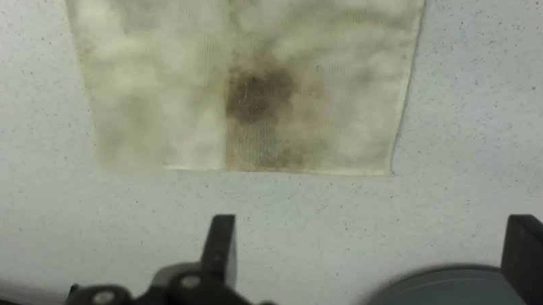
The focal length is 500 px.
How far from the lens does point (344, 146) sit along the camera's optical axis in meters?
0.481

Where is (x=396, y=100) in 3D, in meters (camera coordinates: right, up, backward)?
(0.112, 0.046, -0.448)

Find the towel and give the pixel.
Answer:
(256, 37)

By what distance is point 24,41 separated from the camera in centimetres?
44.3

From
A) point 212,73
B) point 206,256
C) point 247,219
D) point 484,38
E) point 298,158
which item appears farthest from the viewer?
point 247,219

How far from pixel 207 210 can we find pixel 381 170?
0.194m

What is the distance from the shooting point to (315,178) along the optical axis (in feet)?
1.660

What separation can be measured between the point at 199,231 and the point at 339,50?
0.269m

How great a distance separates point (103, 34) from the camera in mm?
435

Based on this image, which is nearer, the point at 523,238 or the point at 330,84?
the point at 523,238

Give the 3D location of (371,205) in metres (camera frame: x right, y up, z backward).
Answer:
(0.106, -0.056, -0.527)

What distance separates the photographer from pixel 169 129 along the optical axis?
48.9cm

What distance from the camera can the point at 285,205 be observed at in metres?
0.533

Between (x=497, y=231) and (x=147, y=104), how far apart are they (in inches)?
15.40

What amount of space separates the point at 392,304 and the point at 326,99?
11.54 inches

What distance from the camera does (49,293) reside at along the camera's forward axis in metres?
0.654

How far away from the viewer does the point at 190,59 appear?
0.442 metres

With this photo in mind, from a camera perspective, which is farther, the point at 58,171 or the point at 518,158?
the point at 58,171
